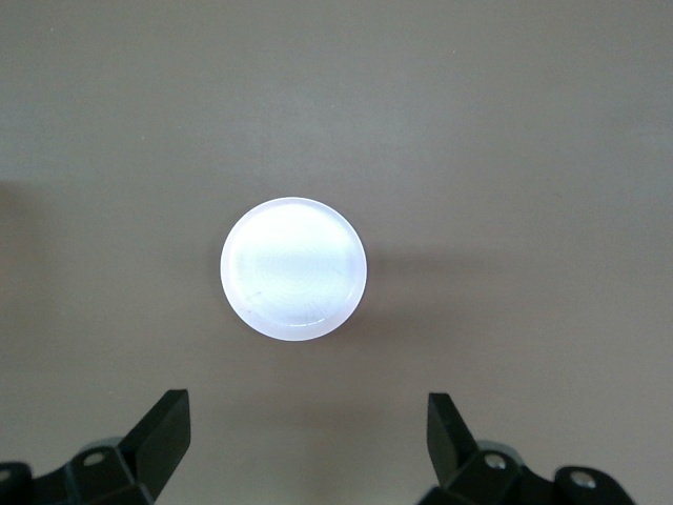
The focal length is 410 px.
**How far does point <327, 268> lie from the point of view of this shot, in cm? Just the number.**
53

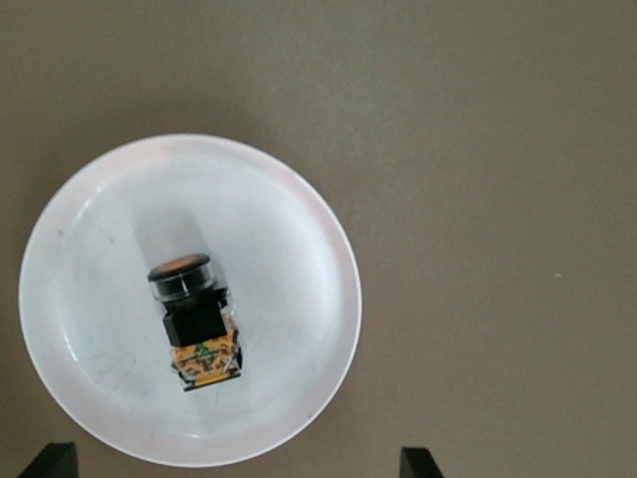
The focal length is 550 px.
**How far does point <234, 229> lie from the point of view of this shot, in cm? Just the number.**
30

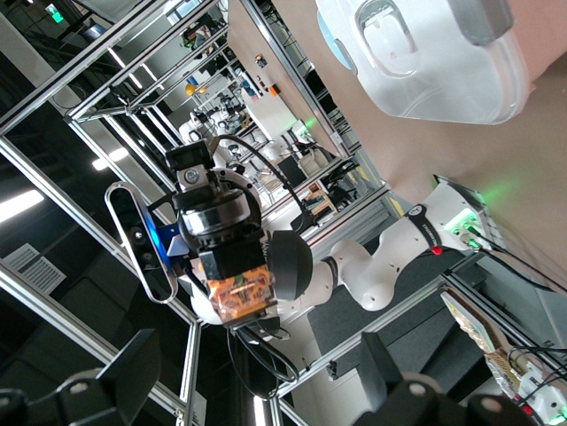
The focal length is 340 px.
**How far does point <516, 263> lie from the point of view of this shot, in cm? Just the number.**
87

